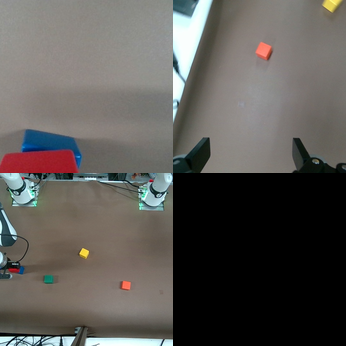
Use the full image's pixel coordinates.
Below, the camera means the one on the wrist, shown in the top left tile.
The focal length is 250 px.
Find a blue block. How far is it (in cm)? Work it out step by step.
Pixel: (51, 145)
Edge pixels: (23, 138), (81, 154)
Size in the image = √((81 - 23)² + (154 - 138)²) = 60 px
Physical size ≈ 5.3 cm
Depth = focal length · physical size / size in the image = 250 · 5.3 / 60 = 22.1 cm
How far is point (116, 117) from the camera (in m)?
0.25
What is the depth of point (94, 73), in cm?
24.1
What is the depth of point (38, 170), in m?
0.15
